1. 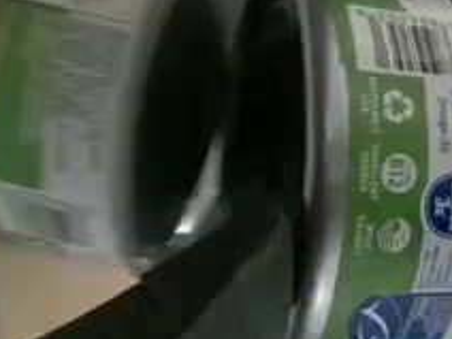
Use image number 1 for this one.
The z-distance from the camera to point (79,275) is 20 centimeters.
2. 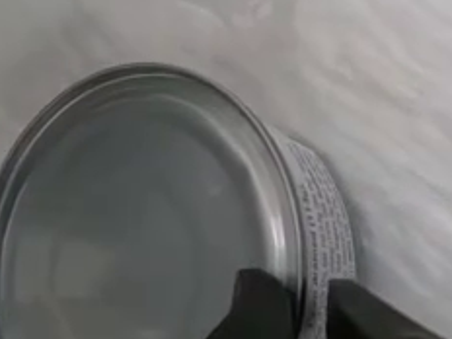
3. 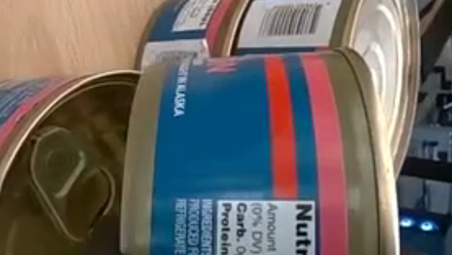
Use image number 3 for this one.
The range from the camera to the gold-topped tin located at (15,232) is 11 centimeters.
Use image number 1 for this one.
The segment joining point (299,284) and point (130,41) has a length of 5 centimeters.
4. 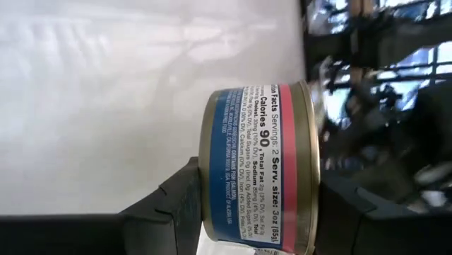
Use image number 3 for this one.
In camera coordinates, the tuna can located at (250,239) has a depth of 9 centimeters.
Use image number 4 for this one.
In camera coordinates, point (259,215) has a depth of 8 centimeters.
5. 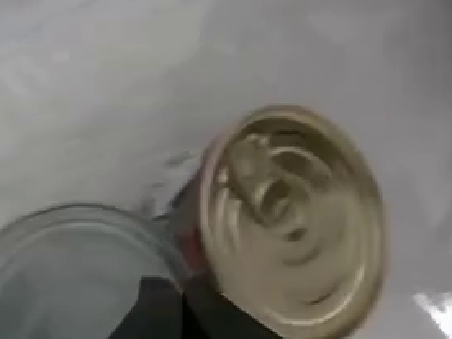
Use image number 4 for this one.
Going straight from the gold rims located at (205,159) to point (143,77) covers 10 centimeters.
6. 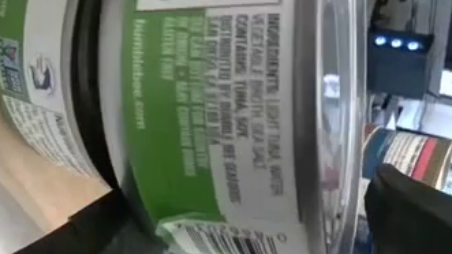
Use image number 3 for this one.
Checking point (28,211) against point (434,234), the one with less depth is point (28,211).
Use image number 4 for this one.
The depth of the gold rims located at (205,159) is 9 centimeters.
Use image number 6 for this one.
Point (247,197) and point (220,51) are 2 centimeters apart.
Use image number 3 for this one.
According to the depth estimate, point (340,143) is 9 centimeters from the camera.
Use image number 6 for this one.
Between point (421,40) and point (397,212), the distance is 318 centimeters.
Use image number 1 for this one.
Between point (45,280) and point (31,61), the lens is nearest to point (31,61).
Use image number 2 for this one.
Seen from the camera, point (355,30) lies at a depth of 16 centimeters.
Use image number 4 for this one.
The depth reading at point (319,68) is 46 centimeters.
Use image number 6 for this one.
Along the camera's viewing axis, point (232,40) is 6 centimeters out.
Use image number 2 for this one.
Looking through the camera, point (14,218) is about 15 centimeters away.
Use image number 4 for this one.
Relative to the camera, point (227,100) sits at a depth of 9 centimeters.
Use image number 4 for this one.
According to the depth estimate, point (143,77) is 16 centimeters from the camera.
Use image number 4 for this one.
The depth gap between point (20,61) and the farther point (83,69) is 2 centimeters.
